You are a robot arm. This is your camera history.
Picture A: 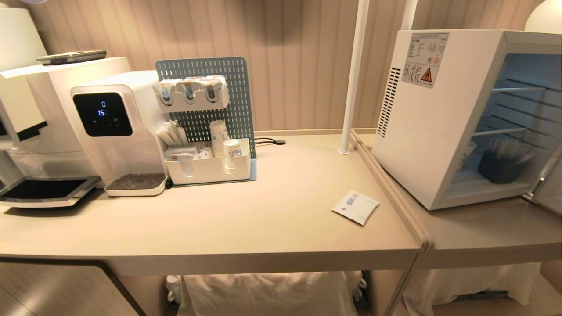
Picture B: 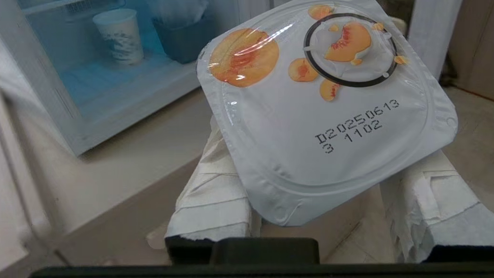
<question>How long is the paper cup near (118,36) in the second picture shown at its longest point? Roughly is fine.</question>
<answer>100 millimetres</answer>
